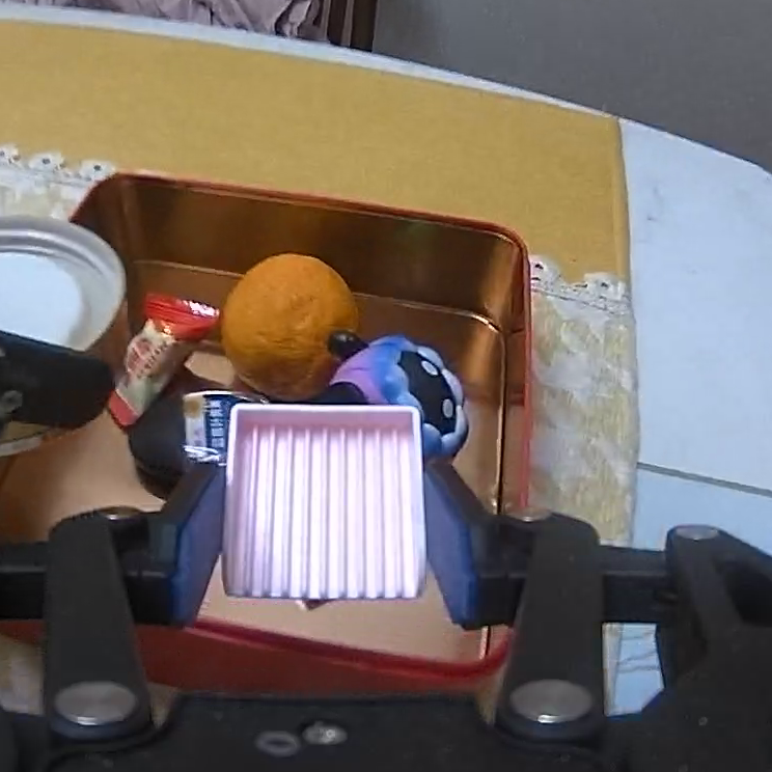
Q: For moving the pink ribbed box @ (323, 512) to the orange @ (282, 310), state the direction in the image: up or down.
a. up
b. down
A: a.
Q: If the robot picked up the pink ribbed box @ (323, 512) and carried it to the orange @ (282, 310), would that object end up farther from the camera or closer to it than where it started?
a. closer
b. farther
A: b.
Q: Is the orange @ (282, 310) more than 0.057 meters wide from edge to edge?
a. No
b. Yes
A: a.
